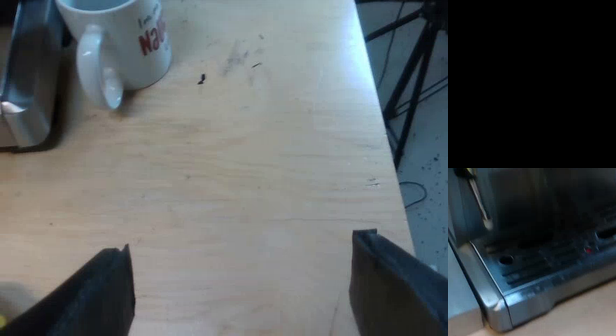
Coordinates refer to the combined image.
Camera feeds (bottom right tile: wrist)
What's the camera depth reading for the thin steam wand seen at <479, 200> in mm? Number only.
424
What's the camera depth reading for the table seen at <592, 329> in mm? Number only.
423
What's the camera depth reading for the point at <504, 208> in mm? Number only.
456
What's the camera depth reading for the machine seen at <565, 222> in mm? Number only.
493
